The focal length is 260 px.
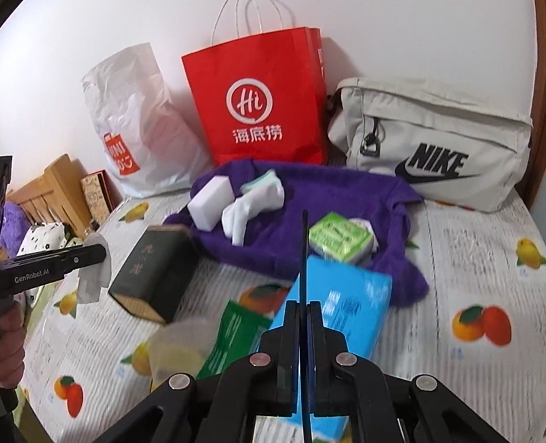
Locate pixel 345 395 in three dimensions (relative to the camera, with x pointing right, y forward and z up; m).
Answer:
(0.020, 0.061, -0.051)

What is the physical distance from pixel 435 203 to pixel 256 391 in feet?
1.347

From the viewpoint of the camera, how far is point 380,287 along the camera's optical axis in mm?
209

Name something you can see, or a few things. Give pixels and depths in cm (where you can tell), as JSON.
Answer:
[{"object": "dark green box", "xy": [155, 272], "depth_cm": 27.8}, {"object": "black watch strap", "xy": [306, 251]}, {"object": "clear cup", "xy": [176, 351]}, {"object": "blue tissue pack", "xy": [339, 305], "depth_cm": 20.2}, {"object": "grey Nike bag", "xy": [430, 137], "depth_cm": 31.3}, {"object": "green packet", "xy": [235, 339], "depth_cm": 23.1}]

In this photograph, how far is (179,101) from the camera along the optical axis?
1.839ft

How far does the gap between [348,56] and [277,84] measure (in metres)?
0.171

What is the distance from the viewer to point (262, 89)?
39.3cm

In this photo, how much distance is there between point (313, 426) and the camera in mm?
136

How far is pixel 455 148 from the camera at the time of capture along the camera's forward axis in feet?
0.981

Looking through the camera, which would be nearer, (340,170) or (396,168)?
(396,168)

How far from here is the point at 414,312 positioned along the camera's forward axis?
0.235 m

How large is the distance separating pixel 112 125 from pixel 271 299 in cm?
43.9

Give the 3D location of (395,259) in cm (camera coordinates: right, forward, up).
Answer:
(13.0, 25.0, -4.0)

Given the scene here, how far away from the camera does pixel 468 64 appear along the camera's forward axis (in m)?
0.329

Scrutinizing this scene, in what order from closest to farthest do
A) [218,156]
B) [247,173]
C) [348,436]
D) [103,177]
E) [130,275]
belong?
[348,436]
[130,275]
[247,173]
[218,156]
[103,177]

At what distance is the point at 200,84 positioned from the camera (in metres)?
0.413

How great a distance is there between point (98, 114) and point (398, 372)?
62.2 centimetres

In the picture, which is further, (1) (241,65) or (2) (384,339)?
(1) (241,65)
